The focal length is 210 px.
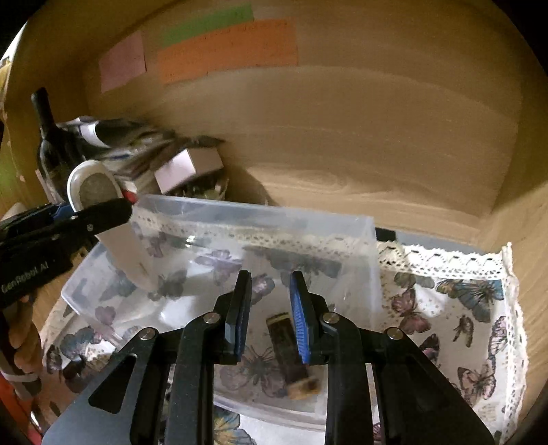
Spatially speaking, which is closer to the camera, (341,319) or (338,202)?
(341,319)

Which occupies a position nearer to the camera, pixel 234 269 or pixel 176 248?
pixel 234 269

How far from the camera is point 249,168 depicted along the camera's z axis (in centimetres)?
30.1

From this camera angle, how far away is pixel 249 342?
0.548ft

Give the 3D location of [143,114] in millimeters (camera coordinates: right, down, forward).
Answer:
(-220, -197, 285)

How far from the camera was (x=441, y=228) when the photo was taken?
245 mm

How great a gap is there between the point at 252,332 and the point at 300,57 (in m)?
0.291

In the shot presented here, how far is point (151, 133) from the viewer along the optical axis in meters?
0.282

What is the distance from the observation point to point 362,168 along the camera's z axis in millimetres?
246

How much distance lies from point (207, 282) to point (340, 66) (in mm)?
283

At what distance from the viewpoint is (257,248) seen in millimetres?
252

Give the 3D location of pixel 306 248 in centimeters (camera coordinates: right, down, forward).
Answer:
(4.3, 2.5, 24.1)

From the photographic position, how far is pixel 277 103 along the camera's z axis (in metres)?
0.227

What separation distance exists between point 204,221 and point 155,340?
0.642 ft

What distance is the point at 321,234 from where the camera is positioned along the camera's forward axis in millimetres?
215

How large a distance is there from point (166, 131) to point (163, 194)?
11.4 centimetres

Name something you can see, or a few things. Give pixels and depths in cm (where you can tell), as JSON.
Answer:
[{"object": "dark lighter", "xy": [289, 353], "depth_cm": 15.0}, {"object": "clear bin", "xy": [363, 240]}, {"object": "clear plastic box", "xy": [308, 223]}]

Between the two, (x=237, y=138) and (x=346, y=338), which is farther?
(x=237, y=138)
